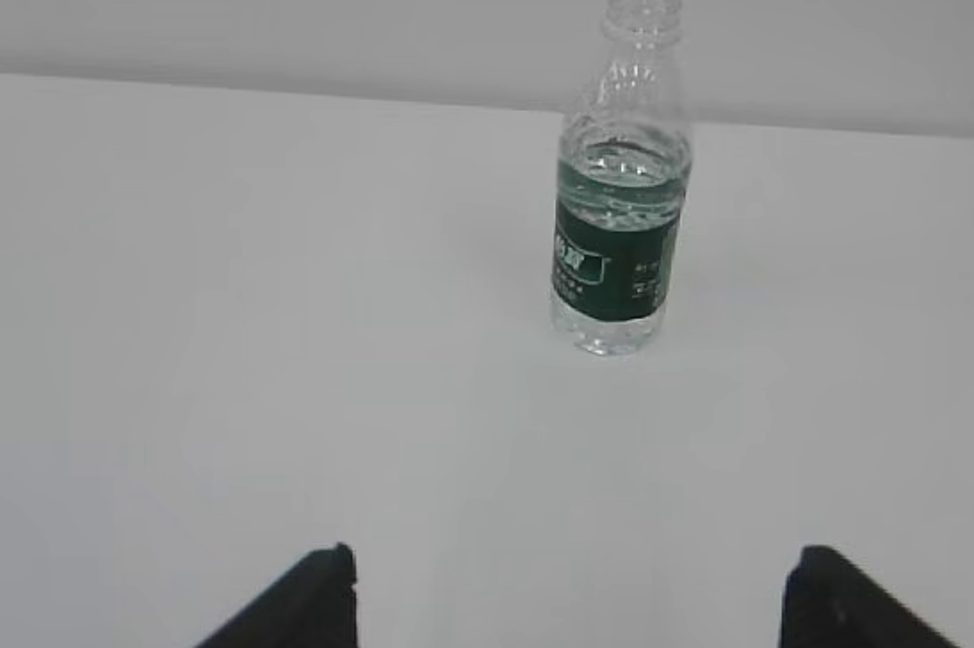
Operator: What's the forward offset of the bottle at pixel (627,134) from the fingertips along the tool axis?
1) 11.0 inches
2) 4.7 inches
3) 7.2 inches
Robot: 1
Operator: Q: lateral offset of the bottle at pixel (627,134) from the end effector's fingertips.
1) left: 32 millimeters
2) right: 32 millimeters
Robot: 2
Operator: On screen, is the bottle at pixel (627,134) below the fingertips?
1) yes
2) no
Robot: 2
